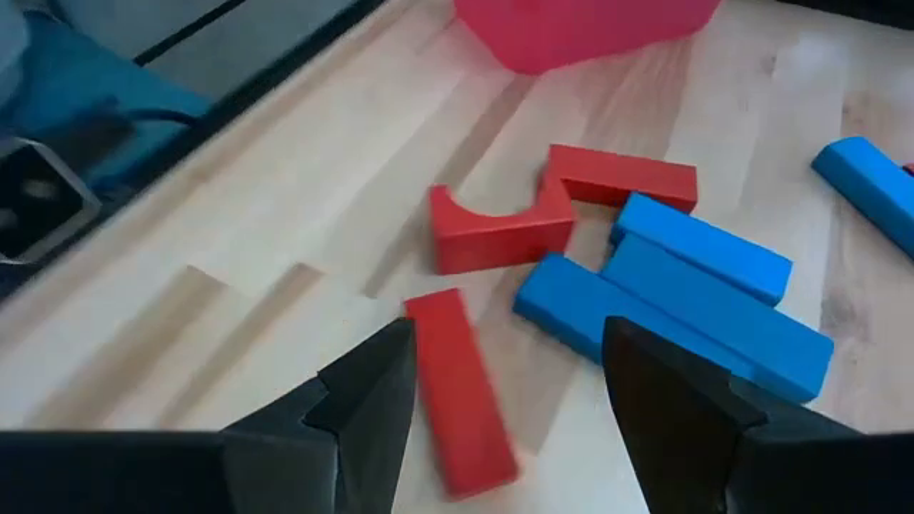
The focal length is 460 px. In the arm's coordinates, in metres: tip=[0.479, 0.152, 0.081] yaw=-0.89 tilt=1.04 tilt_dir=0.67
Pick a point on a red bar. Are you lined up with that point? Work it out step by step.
Red bar: pixel (460, 389)
Spot straight below the gripper: (493, 429)
Error right in the picture: about -0.012 m
Error up in the picture: about 0.014 m
Picture right, in the arm's axes = (cos(yaw), sin(yaw)) = (cos(-0.89), sin(-0.89)) = (0.629, -0.777)
Picture up, in the arm's axes = (-sin(yaw), cos(yaw)) = (0.777, 0.629)
Move = error right * picture right + error up * picture up = -0.012 * (0.629, -0.777) + 0.014 * (0.777, 0.629) = (0.003, 0.018) m
Goal = tip + move = (0.479, 0.152) + (0.003, 0.018) = (0.482, 0.170) m
Distance to move = sqrt(0.003^2 + 0.018^2) = 0.018 m
Lined up (within 0.02 m)? 0.018 < 0.02, so yes
